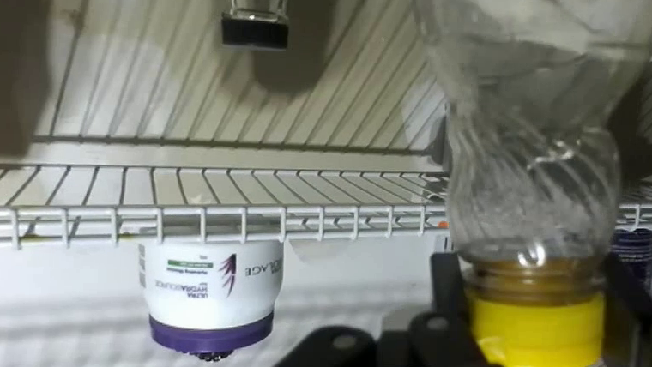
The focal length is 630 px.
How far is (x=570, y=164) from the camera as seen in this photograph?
0.453 ft

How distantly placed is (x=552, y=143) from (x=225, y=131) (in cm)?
59.3

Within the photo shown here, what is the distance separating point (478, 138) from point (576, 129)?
0.023 m

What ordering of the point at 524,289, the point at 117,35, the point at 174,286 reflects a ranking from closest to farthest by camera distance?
1. the point at 524,289
2. the point at 174,286
3. the point at 117,35

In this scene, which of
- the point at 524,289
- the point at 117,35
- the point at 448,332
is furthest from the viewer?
the point at 117,35

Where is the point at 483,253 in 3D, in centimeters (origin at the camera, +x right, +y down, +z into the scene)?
(3.7, 1.6, 14.4)

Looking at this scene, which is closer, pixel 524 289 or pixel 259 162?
pixel 524 289

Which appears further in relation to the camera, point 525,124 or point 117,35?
point 117,35

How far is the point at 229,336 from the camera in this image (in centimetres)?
47.0

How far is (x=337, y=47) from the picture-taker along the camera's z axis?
704 millimetres

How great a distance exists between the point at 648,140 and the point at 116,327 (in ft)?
2.306

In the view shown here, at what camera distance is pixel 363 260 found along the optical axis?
81.0cm

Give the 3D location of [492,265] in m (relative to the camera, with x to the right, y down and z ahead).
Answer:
(0.039, 0.019, 0.142)

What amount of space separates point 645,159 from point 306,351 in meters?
0.819

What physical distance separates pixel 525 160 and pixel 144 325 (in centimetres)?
67.6

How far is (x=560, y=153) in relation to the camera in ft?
0.456

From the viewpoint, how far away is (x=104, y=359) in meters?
0.739

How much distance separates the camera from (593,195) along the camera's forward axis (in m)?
0.137

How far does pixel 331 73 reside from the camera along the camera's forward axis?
71.3cm

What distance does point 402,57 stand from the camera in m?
0.724

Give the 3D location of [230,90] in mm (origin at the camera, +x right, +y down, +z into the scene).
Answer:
(-99, -99, 696)

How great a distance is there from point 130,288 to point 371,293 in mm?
289
